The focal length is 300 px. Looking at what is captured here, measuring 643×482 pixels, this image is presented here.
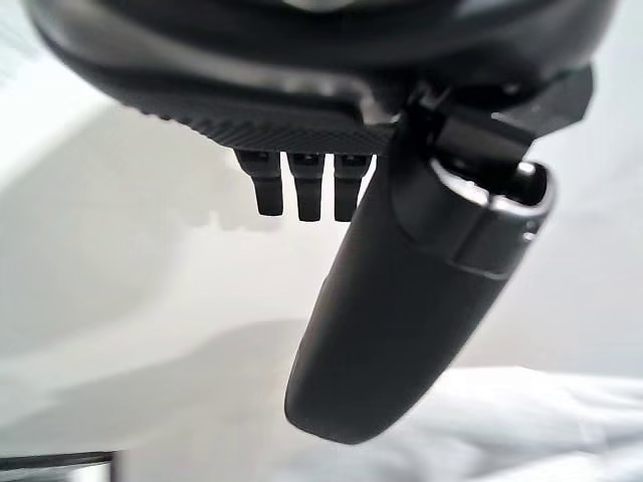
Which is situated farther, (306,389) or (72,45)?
(306,389)

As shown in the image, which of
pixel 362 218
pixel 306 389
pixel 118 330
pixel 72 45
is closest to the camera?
pixel 72 45

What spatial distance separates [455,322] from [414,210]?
0.111 ft

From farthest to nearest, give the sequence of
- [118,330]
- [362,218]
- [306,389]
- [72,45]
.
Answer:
[118,330] → [306,389] → [362,218] → [72,45]

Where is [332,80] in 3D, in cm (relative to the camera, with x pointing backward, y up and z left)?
(-5.6, 3.2, 0.1)

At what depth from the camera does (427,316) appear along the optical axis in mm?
80

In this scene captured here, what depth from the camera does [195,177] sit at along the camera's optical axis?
0.297 meters

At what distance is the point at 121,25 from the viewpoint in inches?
1.91

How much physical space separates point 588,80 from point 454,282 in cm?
5.1

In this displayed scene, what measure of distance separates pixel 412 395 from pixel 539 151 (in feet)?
1.271

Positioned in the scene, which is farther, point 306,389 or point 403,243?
point 306,389

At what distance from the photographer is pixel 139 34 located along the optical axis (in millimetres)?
49

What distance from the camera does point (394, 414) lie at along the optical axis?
0.357 feet

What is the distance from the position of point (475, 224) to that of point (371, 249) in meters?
0.026

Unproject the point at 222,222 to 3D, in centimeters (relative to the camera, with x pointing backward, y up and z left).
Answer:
(-29.6, 3.0, 11.0)

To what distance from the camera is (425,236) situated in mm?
68

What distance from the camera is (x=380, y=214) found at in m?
0.073

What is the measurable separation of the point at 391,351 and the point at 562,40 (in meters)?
0.080

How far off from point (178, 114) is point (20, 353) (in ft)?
0.999

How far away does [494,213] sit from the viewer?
0.060m

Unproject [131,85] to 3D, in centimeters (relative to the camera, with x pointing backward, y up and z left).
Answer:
(-5.6, 3.1, 3.8)

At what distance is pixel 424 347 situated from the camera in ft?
0.285

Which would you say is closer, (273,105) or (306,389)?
(273,105)
